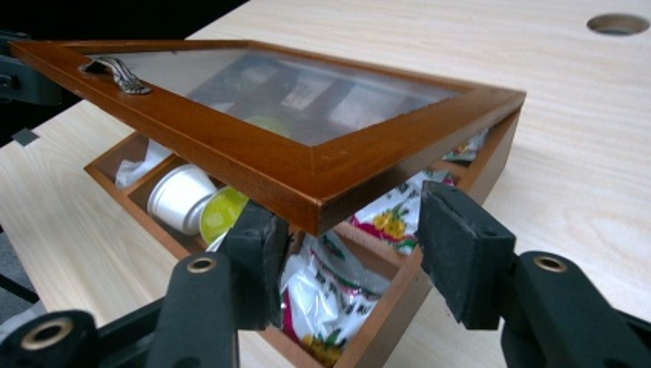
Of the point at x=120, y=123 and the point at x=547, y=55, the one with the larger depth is the point at x=120, y=123.
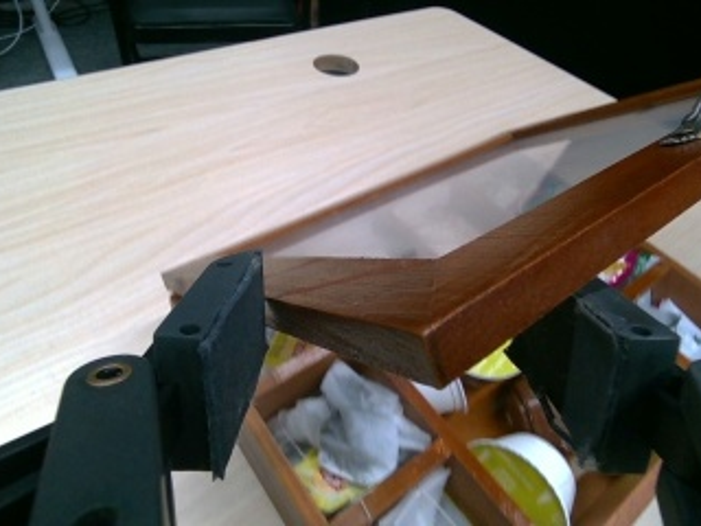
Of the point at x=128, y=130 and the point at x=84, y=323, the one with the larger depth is the point at x=128, y=130.
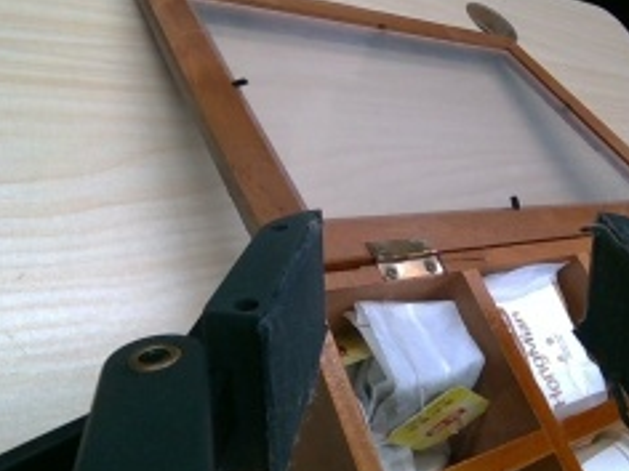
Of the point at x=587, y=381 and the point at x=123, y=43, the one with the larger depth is the point at x=123, y=43.
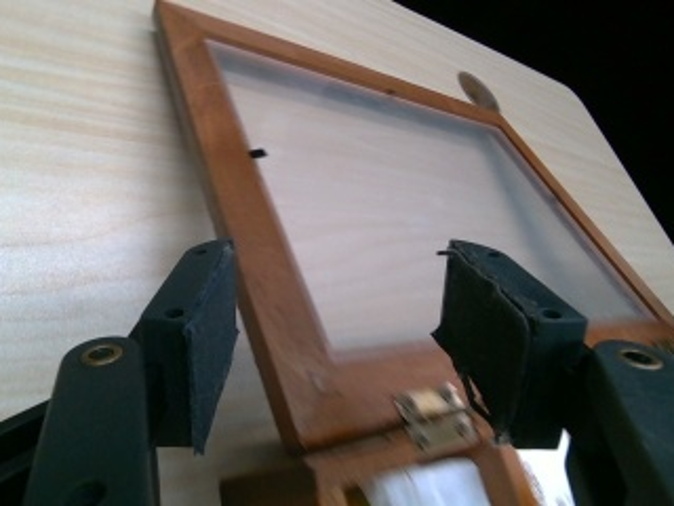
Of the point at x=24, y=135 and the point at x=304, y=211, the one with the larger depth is the point at x=304, y=211.
